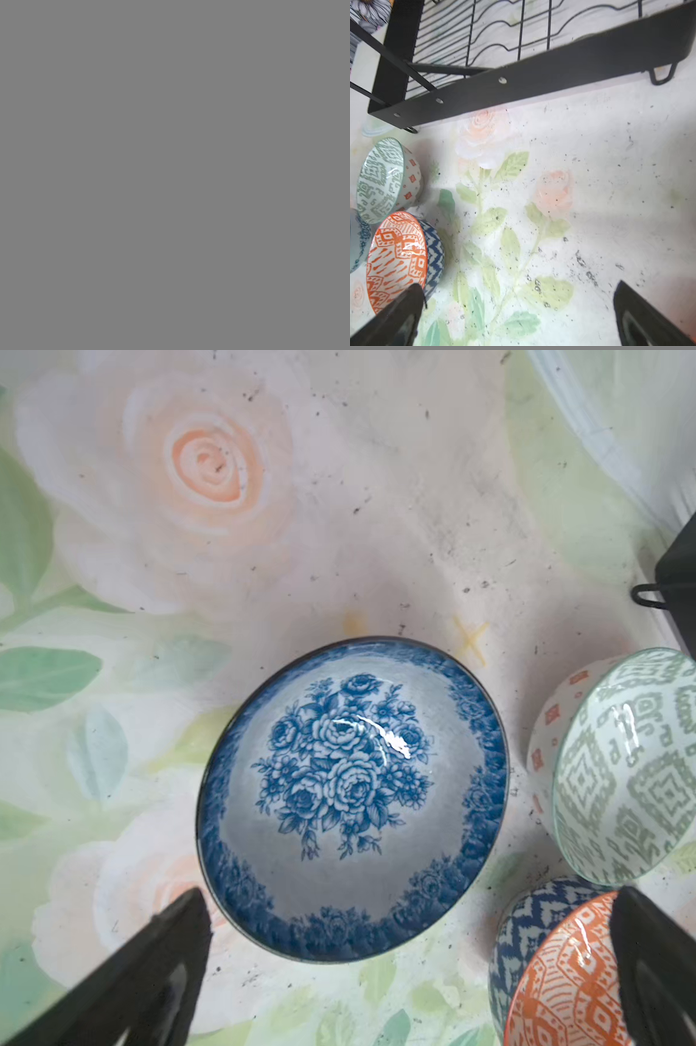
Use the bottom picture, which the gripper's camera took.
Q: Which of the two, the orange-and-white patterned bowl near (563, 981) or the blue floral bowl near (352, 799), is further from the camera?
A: the orange-and-white patterned bowl
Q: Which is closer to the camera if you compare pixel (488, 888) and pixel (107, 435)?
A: pixel (107, 435)
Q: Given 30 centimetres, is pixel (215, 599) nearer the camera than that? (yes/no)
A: yes
